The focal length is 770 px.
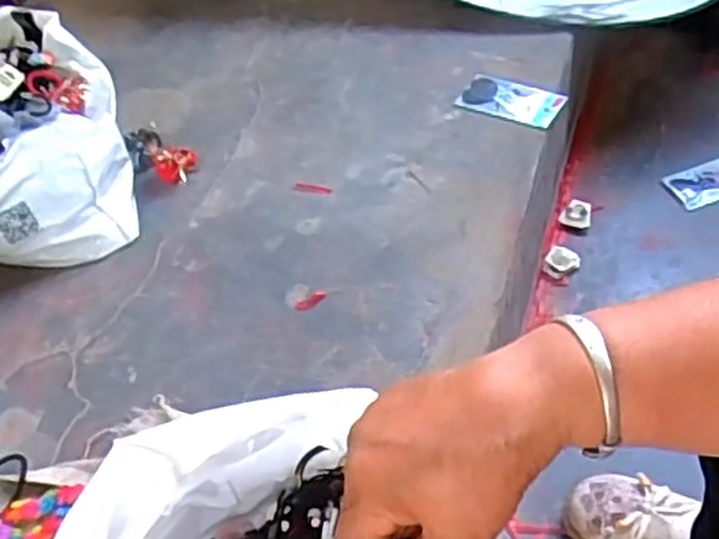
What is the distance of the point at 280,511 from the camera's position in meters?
0.654

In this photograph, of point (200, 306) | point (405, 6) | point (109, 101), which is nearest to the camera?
point (200, 306)

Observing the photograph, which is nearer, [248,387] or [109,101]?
[248,387]

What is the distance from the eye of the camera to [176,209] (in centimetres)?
97.5

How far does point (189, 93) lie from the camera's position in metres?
1.179

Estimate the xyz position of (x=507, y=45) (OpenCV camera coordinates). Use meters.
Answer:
(0.222, -0.336, 1.123)

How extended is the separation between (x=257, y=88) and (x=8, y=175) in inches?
15.79

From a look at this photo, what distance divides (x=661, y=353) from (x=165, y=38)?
1183mm

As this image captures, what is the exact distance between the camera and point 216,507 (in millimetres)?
666

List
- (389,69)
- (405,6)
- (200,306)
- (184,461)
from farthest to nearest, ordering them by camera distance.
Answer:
(405,6)
(389,69)
(200,306)
(184,461)

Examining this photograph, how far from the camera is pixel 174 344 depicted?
83.0 centimetres

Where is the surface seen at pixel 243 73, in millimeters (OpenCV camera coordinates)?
(-178, -303, 1195)

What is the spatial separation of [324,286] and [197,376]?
163mm

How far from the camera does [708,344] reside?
0.309 metres

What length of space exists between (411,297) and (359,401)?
25.2 cm

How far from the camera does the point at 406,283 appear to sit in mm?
830

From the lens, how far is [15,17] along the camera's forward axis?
3.397 feet

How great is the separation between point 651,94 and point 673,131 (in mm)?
107

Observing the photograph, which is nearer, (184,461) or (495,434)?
(495,434)

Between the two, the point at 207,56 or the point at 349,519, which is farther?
the point at 207,56

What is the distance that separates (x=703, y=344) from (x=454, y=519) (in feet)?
0.409

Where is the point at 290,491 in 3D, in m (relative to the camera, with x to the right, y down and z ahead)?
(-0.057, 0.188, 0.669)

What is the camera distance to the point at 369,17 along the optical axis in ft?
4.229
